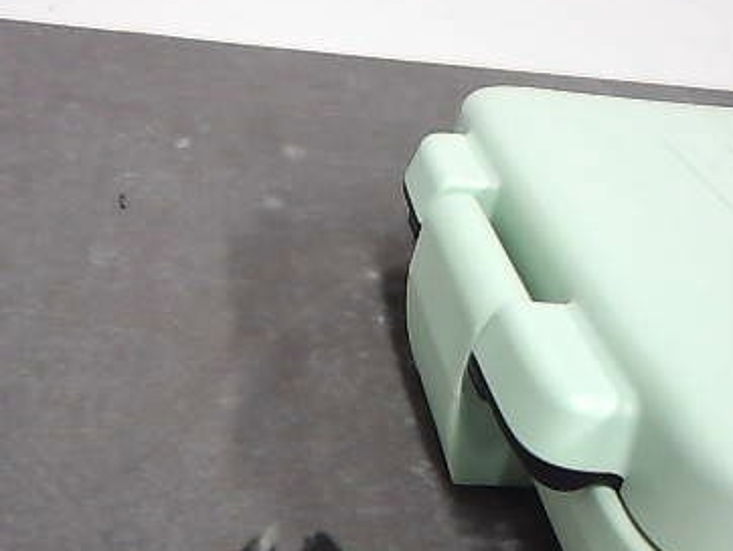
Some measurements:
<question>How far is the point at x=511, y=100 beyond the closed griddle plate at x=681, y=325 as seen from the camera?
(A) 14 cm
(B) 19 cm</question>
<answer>(A) 14 cm</answer>
